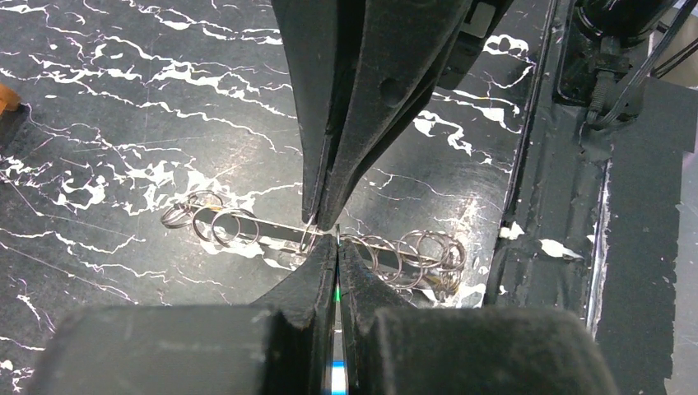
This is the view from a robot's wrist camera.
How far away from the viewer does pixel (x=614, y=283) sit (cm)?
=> Roughly 25.4 centimeters from the viewpoint.
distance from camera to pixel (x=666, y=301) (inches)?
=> Approximately 9.8 inches.
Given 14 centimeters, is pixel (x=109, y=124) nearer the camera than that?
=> No.
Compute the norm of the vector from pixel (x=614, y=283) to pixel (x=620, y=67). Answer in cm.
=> ~18.6 centimeters
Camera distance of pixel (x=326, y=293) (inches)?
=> I'd estimate 3.5 inches.
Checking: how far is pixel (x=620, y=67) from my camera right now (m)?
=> Close to 0.302 meters.
